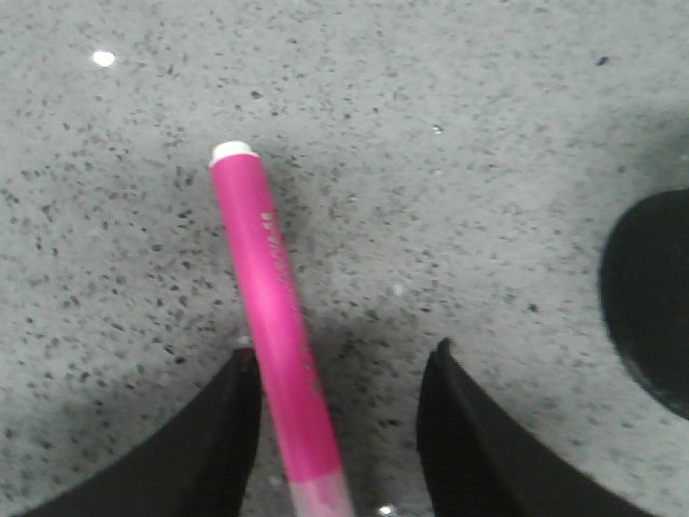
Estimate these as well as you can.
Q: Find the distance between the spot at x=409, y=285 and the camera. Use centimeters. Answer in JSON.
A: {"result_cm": 17.0}
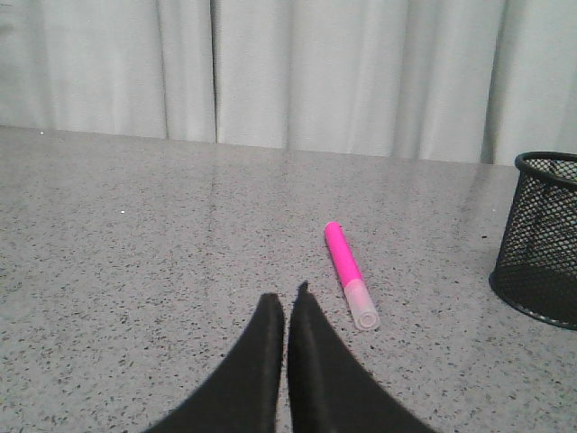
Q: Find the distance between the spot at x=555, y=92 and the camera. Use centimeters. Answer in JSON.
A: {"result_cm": 63.0}
